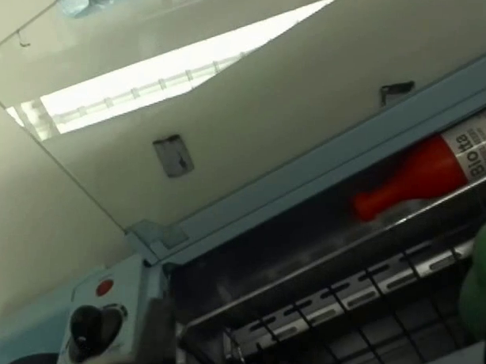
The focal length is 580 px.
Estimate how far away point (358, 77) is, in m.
0.33
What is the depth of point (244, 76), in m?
0.33
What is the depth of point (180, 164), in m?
0.36
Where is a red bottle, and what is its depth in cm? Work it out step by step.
Position in the image: (468, 150)
Edges: (444, 131), (470, 180)
Size in the image = sqrt((470 - 444)**2 + (180 - 131)**2) = 55 px
Physical size ~ 2.9 cm
Distance from the camera = focal length * physical size / size in the image = 580 * 2.9 / 55 = 30.6 cm
